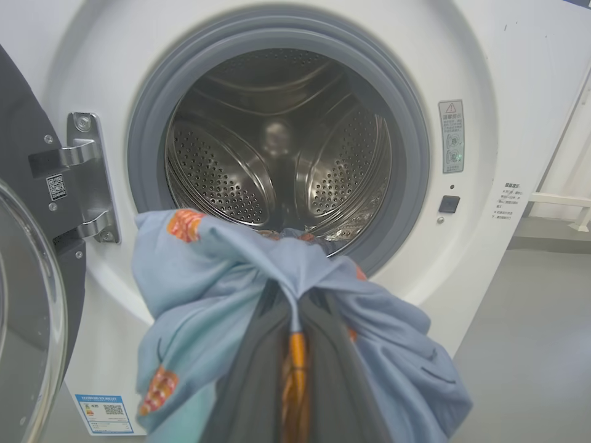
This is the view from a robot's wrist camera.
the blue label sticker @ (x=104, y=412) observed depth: 450 mm
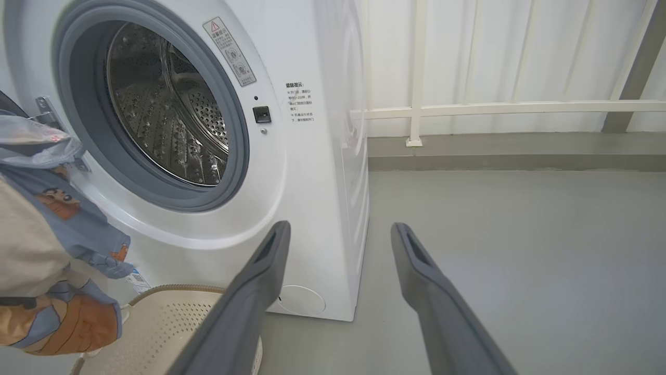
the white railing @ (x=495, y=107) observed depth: 1002 mm
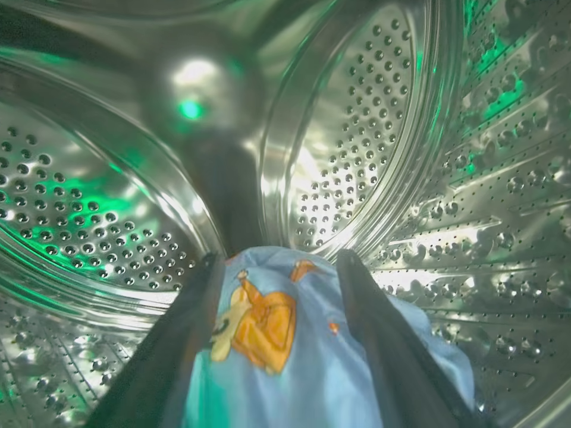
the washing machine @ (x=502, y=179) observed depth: 247 mm
